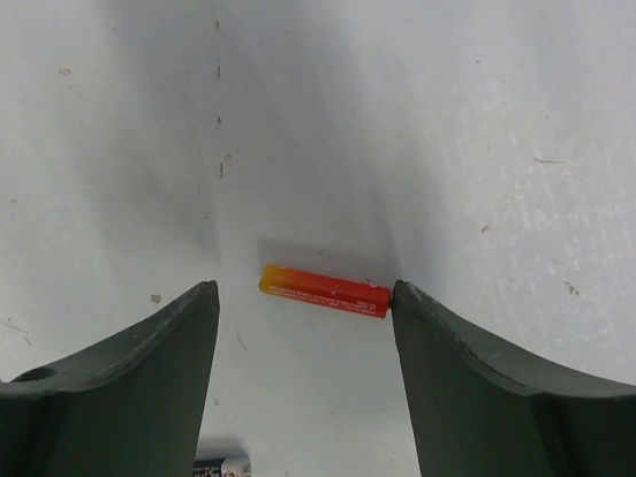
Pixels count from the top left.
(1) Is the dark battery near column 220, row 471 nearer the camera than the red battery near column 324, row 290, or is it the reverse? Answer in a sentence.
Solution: Of the dark battery near column 220, row 471 and the red battery near column 324, row 290, nearest the camera position is the red battery.
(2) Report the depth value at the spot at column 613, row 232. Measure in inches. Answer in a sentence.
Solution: The camera is separated from the spot at column 613, row 232 by 5 in.
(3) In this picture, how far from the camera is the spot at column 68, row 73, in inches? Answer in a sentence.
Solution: Relative to the camera, the spot at column 68, row 73 sits at a depth of 6 in.
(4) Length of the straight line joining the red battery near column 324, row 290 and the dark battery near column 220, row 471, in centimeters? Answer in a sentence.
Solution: The segment joining the red battery near column 324, row 290 and the dark battery near column 220, row 471 has a length of 9 cm.
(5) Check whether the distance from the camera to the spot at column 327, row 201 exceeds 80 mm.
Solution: Yes.
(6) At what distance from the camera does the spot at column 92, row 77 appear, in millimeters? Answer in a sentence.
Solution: The spot at column 92, row 77 has a depth from the camera of 153 mm.
